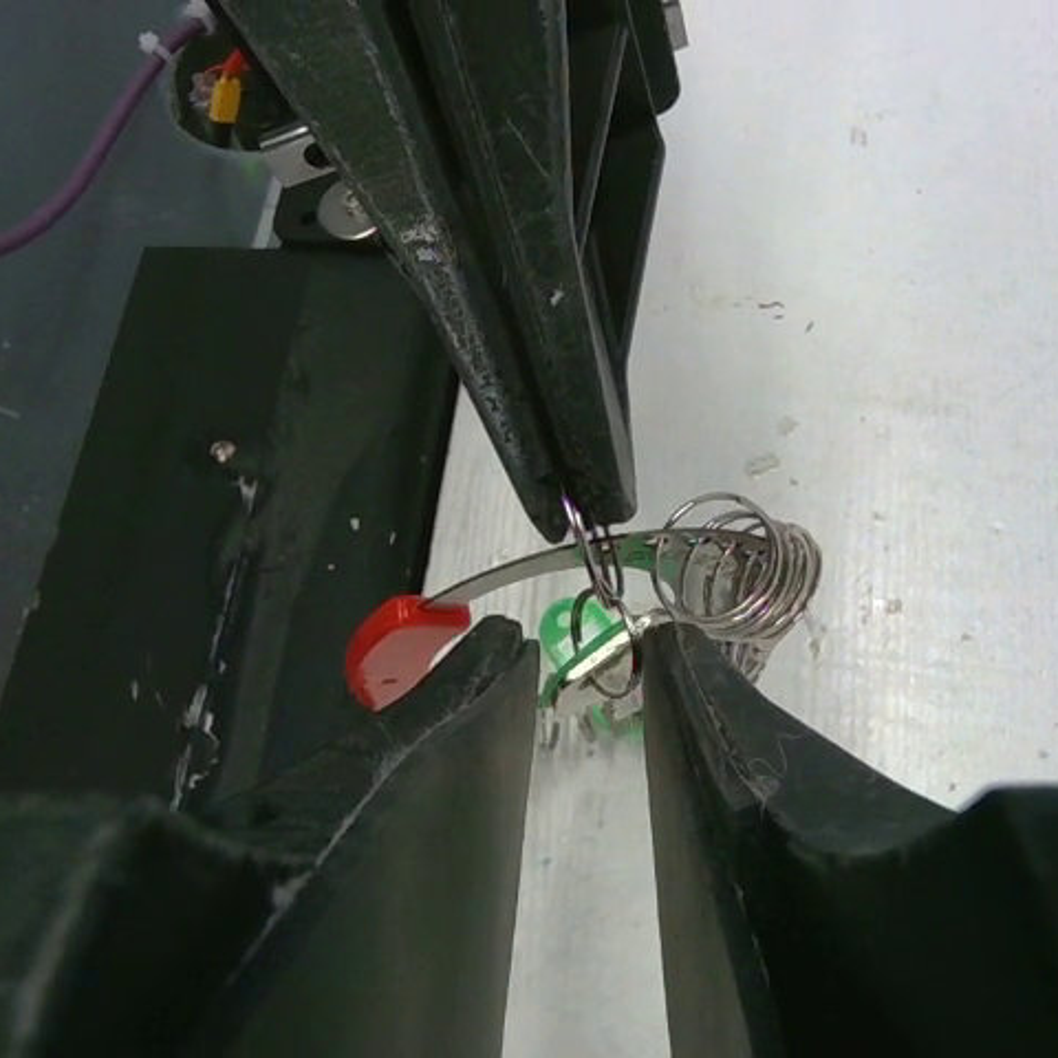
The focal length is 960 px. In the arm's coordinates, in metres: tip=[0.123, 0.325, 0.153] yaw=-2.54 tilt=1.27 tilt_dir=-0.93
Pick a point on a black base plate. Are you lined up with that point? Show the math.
Black base plate: at (272, 419)
Going straight down, the gripper lands at: (644, 779)
Gap right in the image ≈ -0.132 m
Gap up in the image ≈ 0.128 m
Image right, in the arm's axes = (cos(yaw), sin(yaw)) = (cos(-2.54), sin(-2.54)) = (-0.824, -0.566)
Image up, in the arm's axes = (-sin(yaw), cos(yaw)) = (0.566, -0.824)
Move = gap right × image right + gap up × image up = -0.132 × (-0.824, -0.566) + 0.128 × (0.566, -0.824) = (0.181, -0.031) m
Goal = tip + move = (0.123, 0.325) + (0.181, -0.031) = (0.304, 0.294) m
Length of the move = √(0.181² + (-0.031)²) = 0.184 m
Lined up (within 0.02 m)? 0.184 ≥ 0.02, so no
